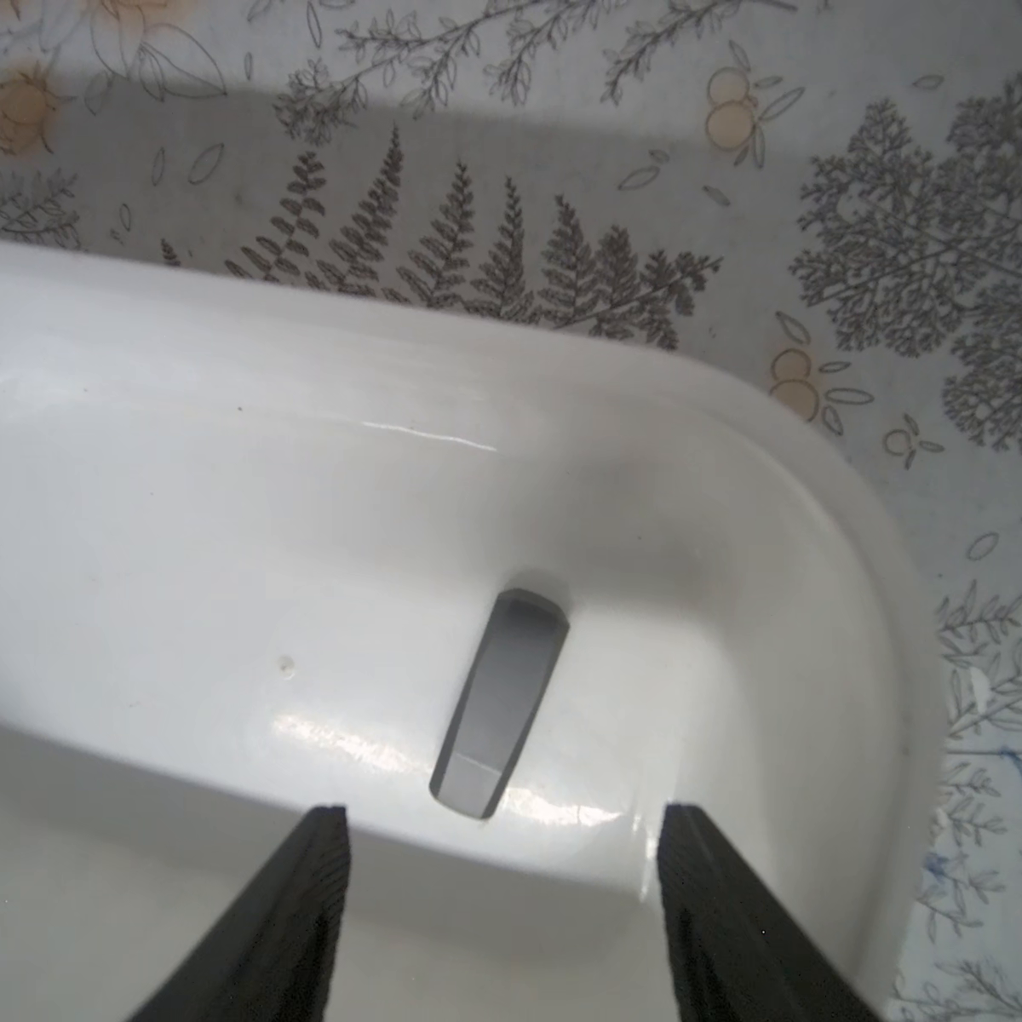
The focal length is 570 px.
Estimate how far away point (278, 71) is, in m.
0.143
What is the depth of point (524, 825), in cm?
15.1
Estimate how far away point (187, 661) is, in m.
0.159
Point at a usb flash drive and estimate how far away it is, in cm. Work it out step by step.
Position in the image: (499, 703)
Endpoints: (457, 812), (539, 595)
Size in the image = √((539 - 457)² + (812 - 595)²) = 232 px
True size ≈ 5.9 cm
Distance from the camera = focal length × true size / size in the image = 570 × 5.9 / 232 = 14.5 cm
